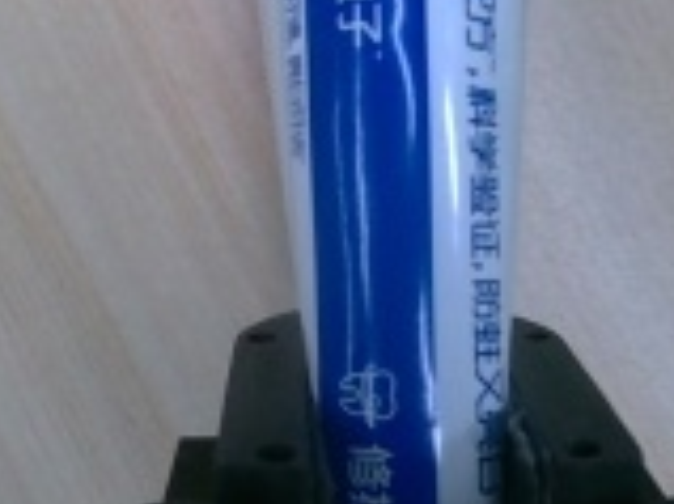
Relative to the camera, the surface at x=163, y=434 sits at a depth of 122 mm.
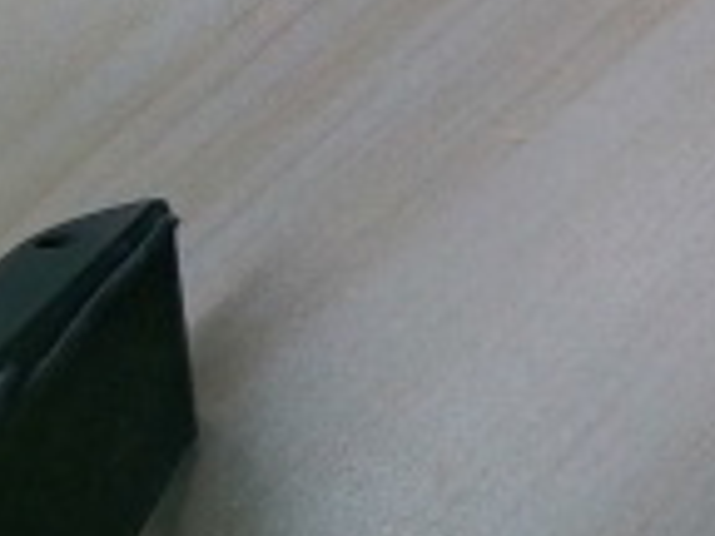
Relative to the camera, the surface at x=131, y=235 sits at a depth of 88 mm.
